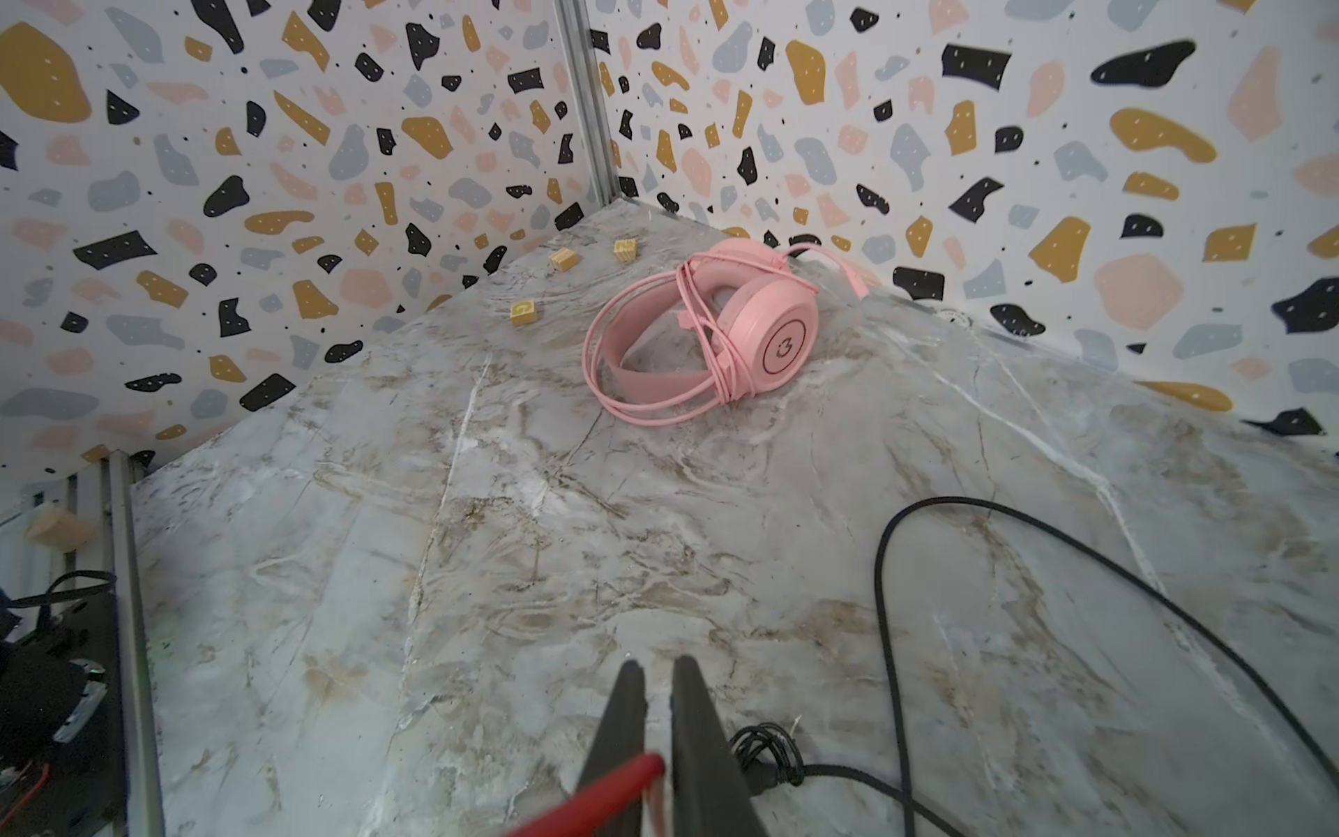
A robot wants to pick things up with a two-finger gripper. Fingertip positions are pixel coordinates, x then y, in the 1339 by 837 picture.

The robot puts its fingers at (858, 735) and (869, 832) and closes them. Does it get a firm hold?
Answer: Yes

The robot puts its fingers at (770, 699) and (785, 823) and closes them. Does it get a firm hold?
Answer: Yes

